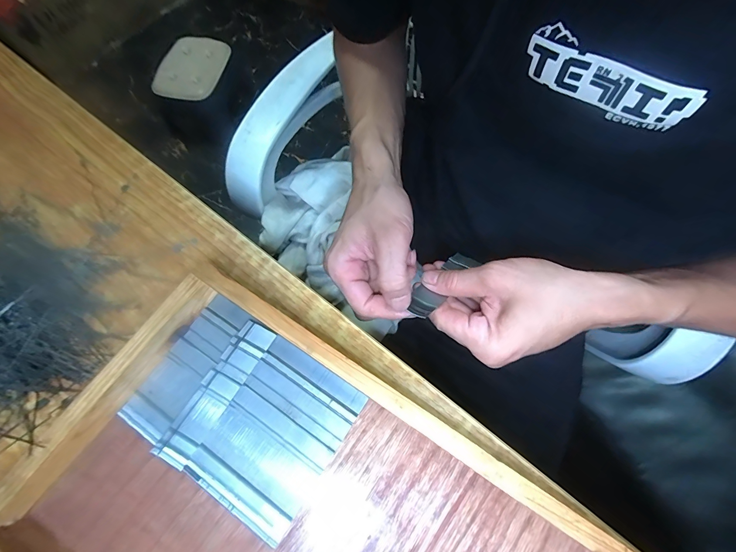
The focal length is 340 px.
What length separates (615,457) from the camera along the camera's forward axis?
533mm

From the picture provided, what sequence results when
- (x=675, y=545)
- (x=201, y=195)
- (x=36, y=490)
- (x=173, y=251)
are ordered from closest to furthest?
(x=36, y=490) → (x=173, y=251) → (x=675, y=545) → (x=201, y=195)

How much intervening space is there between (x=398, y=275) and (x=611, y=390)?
0.561 m

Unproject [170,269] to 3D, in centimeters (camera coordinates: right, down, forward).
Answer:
(-16.1, -0.5, 27.3)

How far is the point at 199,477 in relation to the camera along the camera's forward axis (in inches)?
8.47

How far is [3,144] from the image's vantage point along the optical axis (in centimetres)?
31.5

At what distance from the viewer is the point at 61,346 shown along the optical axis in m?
0.245

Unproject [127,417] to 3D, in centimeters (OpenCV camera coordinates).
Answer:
(-16.4, 9.6, 22.8)

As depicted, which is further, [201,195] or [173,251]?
[201,195]

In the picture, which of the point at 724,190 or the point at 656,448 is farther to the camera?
the point at 656,448

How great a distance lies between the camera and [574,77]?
0.199 metres

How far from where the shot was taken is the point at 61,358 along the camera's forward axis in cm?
24.2

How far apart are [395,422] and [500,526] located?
0.086m

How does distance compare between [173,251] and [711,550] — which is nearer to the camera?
[173,251]

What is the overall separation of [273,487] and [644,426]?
63.0 cm

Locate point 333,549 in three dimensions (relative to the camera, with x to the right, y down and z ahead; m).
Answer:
(-0.021, 0.165, 0.202)

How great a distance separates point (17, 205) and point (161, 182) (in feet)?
0.401

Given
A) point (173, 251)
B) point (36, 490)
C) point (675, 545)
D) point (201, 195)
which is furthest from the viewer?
point (201, 195)

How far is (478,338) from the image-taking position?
0.240m

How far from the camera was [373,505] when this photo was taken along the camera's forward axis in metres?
0.209

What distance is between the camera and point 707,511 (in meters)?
0.523

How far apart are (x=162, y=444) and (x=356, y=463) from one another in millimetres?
129

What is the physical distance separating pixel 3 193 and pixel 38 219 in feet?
0.148
